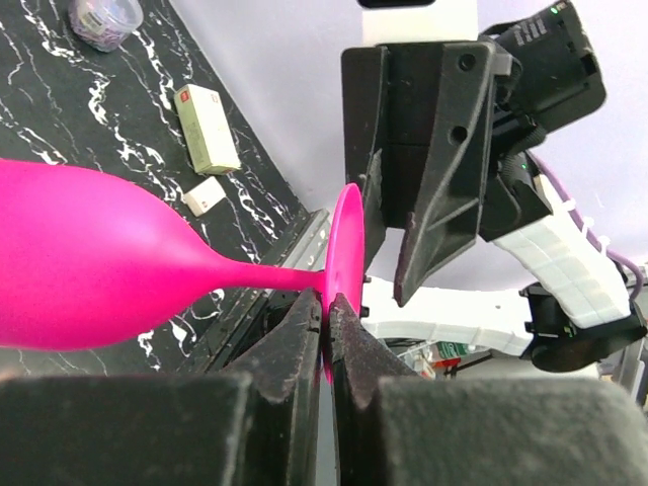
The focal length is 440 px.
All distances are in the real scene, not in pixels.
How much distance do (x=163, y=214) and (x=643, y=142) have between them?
2.228 feet

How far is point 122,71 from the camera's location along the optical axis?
0.527 m

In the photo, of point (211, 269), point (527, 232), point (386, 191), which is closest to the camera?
point (211, 269)

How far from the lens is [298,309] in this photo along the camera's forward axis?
0.122m

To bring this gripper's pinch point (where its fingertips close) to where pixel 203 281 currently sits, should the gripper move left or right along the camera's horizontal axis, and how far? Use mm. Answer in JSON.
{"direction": "left", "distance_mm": 44}

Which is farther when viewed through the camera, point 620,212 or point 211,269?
point 620,212

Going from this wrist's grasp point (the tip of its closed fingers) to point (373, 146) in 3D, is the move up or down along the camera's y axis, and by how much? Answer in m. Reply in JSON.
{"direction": "up", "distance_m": 0.066}

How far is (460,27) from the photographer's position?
20.4 cm

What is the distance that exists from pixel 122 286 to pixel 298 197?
65.1 centimetres

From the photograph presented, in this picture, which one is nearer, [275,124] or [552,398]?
[552,398]

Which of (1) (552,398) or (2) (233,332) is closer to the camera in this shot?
(1) (552,398)

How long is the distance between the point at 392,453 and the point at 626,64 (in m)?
0.694

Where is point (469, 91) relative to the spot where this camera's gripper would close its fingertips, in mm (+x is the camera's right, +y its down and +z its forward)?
(65, -87, 46)

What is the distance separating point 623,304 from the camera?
0.416m

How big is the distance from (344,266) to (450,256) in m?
0.077

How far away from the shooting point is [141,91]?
541mm

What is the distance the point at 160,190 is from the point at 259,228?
0.549ft

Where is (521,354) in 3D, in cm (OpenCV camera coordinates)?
(22.5, 12.7, 48.9)

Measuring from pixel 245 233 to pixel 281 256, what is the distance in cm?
7.9

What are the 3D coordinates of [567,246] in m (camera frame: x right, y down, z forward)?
(0.210, 0.003, 0.371)

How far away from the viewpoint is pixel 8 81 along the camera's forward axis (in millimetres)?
409

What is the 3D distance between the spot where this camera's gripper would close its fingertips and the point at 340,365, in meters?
0.065

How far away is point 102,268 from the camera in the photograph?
14.2cm

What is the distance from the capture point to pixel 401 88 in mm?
224

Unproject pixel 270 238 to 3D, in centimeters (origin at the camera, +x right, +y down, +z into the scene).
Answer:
(-7.9, -0.7, 66.2)

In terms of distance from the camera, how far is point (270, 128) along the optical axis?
2.401 feet

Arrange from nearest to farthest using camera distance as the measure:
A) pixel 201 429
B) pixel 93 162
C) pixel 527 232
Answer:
pixel 201 429
pixel 527 232
pixel 93 162
